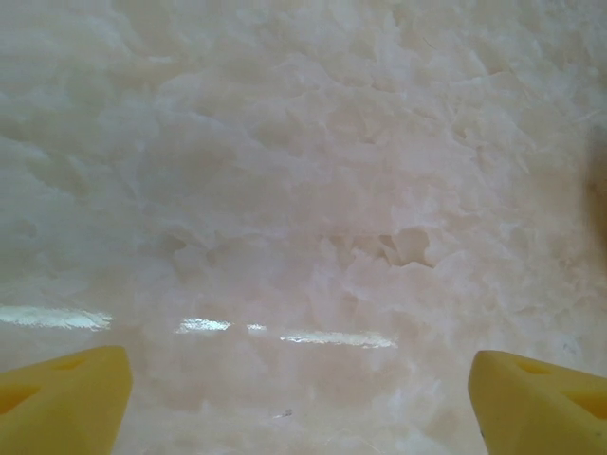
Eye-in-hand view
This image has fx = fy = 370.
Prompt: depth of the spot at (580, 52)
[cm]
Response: 37.3

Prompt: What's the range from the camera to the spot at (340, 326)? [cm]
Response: 22.3

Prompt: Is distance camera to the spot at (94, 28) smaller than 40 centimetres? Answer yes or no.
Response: yes

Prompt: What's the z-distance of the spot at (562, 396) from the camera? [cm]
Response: 6.7

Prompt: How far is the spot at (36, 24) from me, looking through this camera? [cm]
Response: 19.4

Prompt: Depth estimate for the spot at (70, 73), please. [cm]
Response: 19.5

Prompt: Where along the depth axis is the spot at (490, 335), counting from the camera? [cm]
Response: 26.2

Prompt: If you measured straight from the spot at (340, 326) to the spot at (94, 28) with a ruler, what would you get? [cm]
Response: 21.9

